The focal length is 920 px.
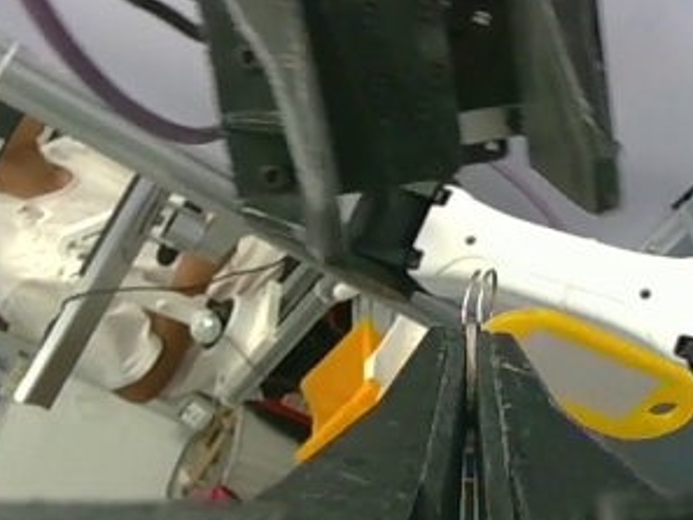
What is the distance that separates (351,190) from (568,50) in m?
0.077

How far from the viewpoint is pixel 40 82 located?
71.3 cm

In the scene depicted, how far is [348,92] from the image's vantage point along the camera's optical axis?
0.234m

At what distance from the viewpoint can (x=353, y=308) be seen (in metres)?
1.443

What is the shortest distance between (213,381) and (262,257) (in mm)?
225

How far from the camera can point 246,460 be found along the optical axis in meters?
2.804

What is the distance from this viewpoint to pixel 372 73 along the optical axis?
234mm

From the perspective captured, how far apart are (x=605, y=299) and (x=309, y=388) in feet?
2.209

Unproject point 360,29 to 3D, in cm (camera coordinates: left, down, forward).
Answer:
(-0.4, -5.8, 23.2)

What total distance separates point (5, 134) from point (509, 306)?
531 mm

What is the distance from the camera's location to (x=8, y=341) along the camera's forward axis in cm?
315.8

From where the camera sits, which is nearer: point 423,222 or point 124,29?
point 423,222

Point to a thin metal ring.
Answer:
(486, 285)

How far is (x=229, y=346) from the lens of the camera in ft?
4.967

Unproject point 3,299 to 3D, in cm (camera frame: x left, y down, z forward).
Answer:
(43.0, 4.9, 124.6)

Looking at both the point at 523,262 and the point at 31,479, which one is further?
the point at 31,479

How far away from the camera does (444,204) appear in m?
0.601

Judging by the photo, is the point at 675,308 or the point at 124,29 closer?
the point at 675,308
